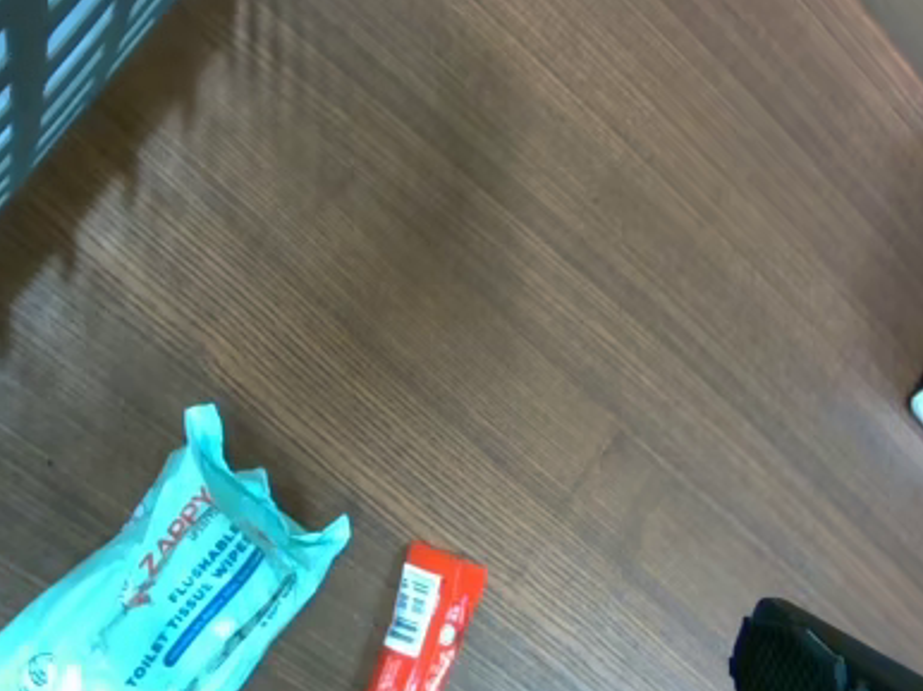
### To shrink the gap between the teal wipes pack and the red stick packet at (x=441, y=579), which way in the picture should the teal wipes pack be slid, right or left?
Right.

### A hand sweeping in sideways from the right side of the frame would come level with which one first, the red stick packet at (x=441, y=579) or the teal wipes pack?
The red stick packet.

